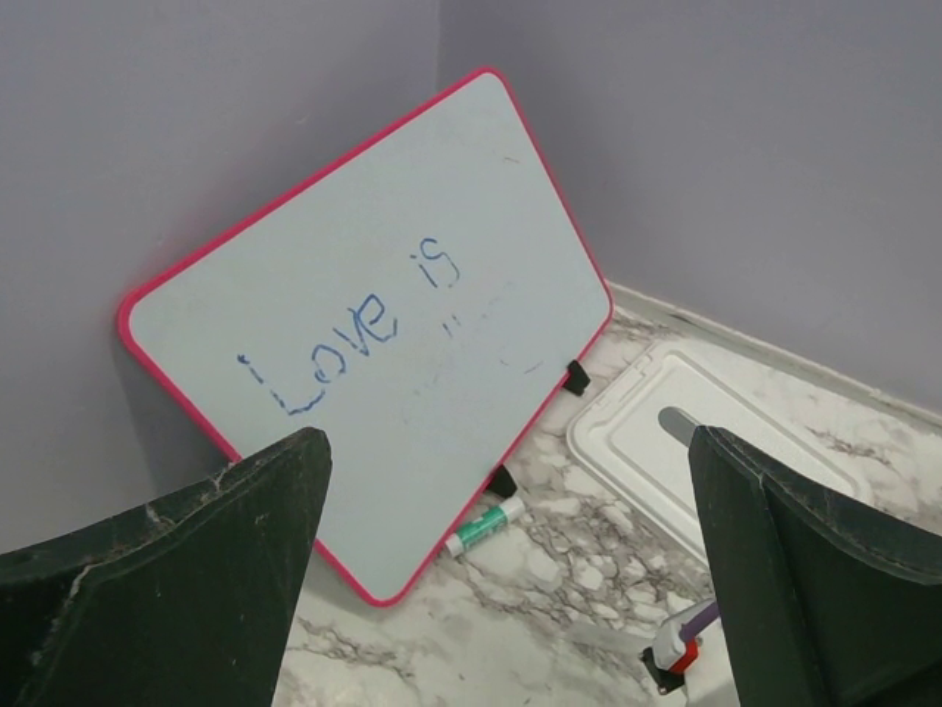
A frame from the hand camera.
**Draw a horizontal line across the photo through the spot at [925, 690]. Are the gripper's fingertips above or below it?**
above

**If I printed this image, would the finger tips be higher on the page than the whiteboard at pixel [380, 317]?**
no

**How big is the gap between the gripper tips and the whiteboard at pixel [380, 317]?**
384 millimeters

